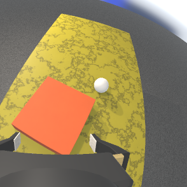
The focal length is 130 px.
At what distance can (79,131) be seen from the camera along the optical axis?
14.01 inches

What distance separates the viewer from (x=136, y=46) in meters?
2.21

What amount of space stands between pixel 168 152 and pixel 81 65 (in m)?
1.40

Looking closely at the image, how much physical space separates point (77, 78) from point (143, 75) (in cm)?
150.2

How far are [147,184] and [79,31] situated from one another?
1.41m

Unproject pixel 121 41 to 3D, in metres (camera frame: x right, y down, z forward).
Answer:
(0.204, -0.346, 0.819)

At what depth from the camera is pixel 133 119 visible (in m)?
0.50

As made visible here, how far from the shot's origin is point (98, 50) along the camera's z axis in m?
0.67

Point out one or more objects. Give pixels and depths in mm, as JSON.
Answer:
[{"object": "ball", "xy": [101, 85], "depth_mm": 471}, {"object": "box", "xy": [55, 116], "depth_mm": 357}]

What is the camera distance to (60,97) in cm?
39.6

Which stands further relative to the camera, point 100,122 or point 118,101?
point 118,101

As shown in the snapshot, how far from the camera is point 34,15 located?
1969 millimetres

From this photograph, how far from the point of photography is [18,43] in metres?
1.42

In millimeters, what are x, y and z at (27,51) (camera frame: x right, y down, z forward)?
(-789, -534, 1386)

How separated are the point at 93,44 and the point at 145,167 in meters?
1.16

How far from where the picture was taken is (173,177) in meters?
1.08
